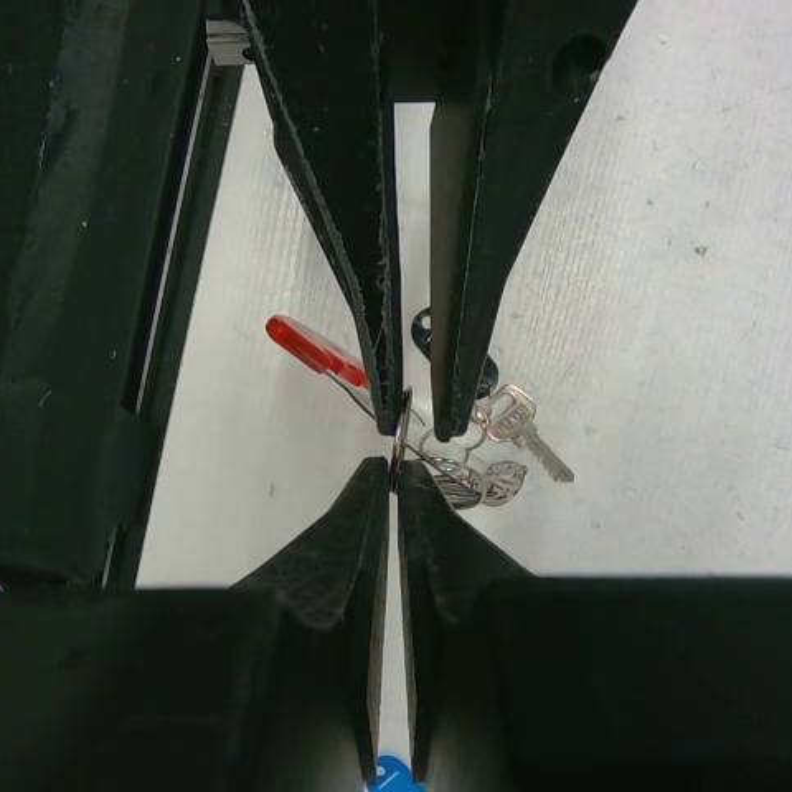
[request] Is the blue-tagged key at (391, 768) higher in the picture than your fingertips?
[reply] no
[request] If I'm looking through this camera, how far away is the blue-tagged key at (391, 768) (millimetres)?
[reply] 310
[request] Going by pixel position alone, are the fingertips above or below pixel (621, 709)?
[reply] above
